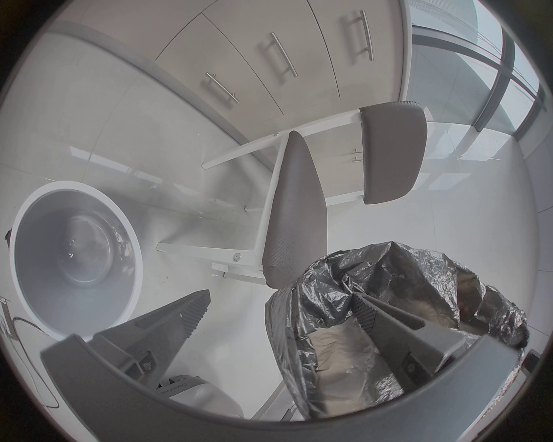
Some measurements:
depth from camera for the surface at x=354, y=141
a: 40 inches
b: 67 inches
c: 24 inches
c

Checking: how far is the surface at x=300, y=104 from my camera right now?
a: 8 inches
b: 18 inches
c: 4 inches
b

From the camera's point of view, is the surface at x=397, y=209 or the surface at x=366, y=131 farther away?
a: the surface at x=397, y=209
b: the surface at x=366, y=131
a

